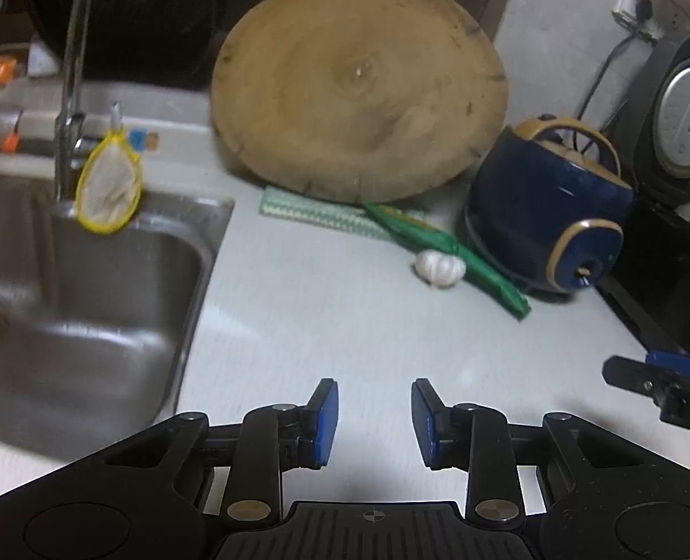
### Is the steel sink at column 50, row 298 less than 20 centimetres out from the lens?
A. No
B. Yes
A.

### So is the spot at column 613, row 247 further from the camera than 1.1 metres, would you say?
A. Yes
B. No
B.

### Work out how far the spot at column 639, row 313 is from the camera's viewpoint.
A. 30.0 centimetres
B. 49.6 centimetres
B.

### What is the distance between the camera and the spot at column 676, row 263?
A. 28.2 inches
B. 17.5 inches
B.

